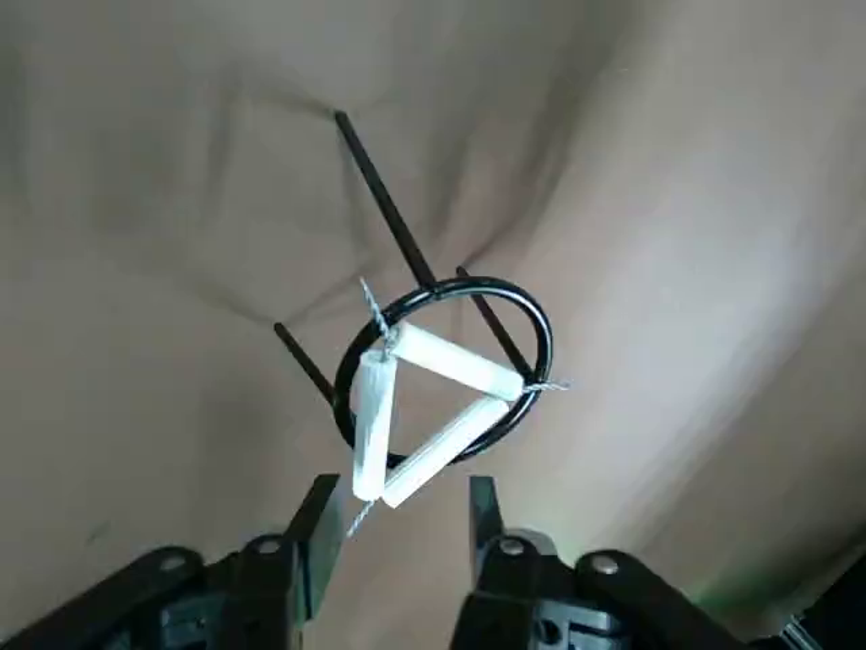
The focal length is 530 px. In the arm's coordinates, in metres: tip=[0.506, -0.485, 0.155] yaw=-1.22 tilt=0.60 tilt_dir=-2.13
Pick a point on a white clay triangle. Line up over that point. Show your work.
White clay triangle: pixel (453, 452)
Where the gripper would land: (388, 460)
Offset right in the picture ≈ 0.025 m
Offset up in the picture ≈ -0.010 m
Picture right, in the arm's axes = (cos(yaw), sin(yaw)) = (cos(-1.22), sin(-1.22)) = (0.344, -0.939)
Picture up, in the arm's axes = (-sin(yaw), cos(yaw)) = (0.939, 0.344)
Move = offset right × picture right + offset up × picture up = 0.025 × (0.344, -0.939) + (-0.010) × (0.939, 0.344) = (-0.001, -0.027) m
Target = tip + move = (0.506, -0.485) + (-0.001, -0.027) = (0.505, -0.512) m
Distance to move = √((-0.001)² + (-0.027)²) = 0.027 m
Lined up already (within 0.02 m)? 0.027 ≥ 0.02, so no
